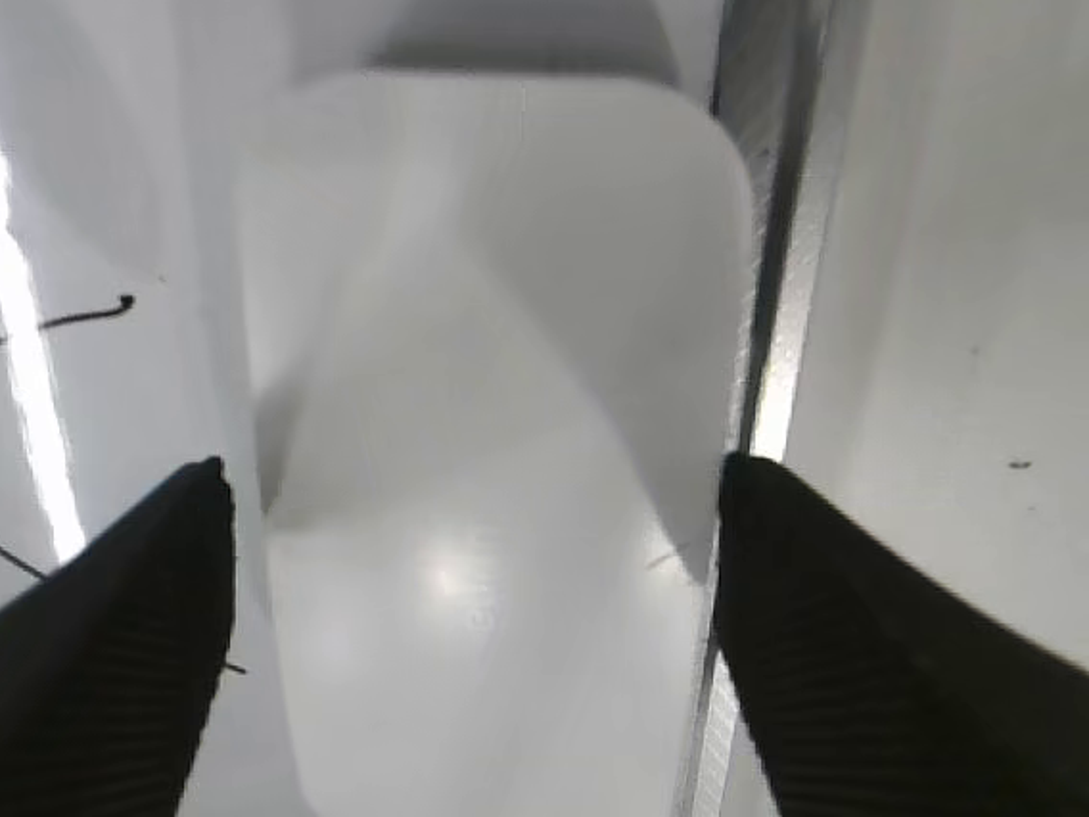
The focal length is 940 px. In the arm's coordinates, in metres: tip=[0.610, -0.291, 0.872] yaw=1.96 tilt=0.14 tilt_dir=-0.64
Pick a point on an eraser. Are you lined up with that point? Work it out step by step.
Eraser: at (495, 394)
Going straight down, the gripper lands at: (478, 474)
Error right in the image ≈ 0.002 m
Error up in the image ≈ 0.013 m
Image right, in the arm's axes = (cos(yaw), sin(yaw)) = (cos(1.96), sin(1.96)) = (-0.379, 0.925)
Image up, in the arm's axes = (-sin(yaw), cos(yaw)) = (-0.925, -0.379)
Move = error right × image right + error up × image up = 0.002 × (-0.379, 0.925) + 0.013 × (-0.925, -0.379) = (-0.013, -0.003) m
New position = tip + move = (0.610, -0.291) + (-0.013, -0.003) = (0.597, -0.294) m
Length of the move = √((-0.013)² + (-0.003)²) = 0.013 m
Lined up (within 0.02 m)? 0.013 < 0.02, so yes
